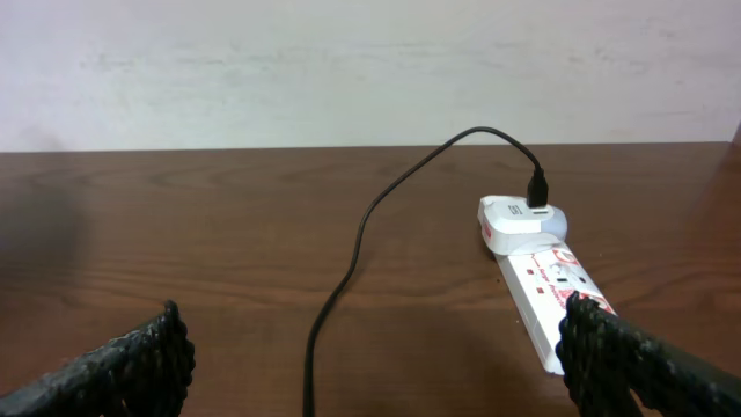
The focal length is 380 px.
Q: Sideways adjustment for the white adapter @ (523, 231)?
A: Right 13.3 centimetres.
Q: how far forward must the claw go to be level with the white adapter @ (523, 231)
A: ~21.3 centimetres.
